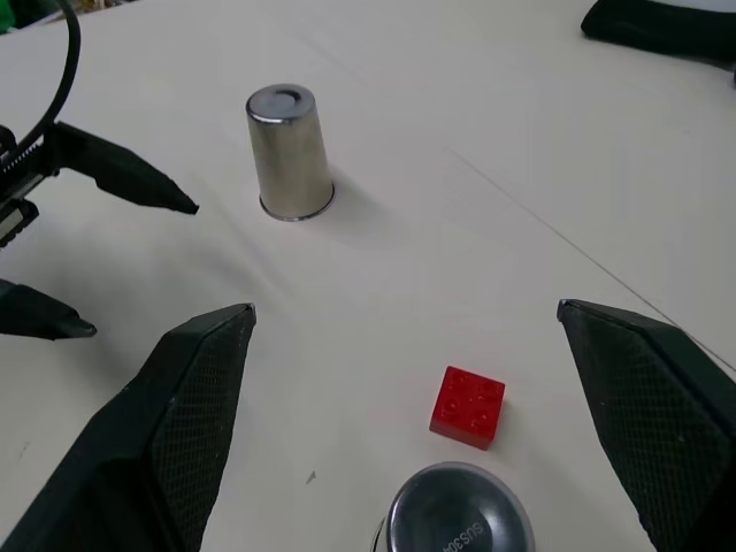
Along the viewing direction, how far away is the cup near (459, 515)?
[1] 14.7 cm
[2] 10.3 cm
[1]
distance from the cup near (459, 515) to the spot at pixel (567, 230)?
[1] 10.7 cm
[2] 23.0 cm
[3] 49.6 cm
[2]
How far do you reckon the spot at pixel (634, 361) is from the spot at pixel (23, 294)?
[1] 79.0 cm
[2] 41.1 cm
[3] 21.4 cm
[3]
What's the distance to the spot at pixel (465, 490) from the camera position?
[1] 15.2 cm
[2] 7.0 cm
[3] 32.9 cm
[1]
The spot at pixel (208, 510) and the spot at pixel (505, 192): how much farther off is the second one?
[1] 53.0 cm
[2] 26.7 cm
[2]
